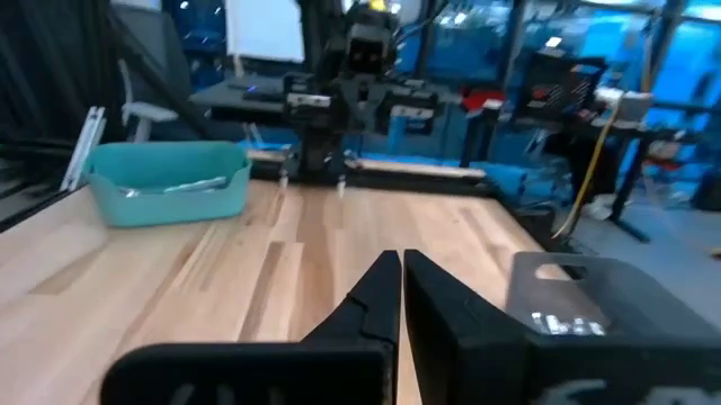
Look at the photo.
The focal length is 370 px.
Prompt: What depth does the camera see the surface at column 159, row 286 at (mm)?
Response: 386 mm

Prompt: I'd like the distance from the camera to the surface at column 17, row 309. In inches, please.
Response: 13.1 in

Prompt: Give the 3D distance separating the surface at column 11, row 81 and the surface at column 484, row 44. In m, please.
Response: 3.562 m

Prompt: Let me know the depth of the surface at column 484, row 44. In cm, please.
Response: 346.5 cm

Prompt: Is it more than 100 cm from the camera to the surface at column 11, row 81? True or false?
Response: true

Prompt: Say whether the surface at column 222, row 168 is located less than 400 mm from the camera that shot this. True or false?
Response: false

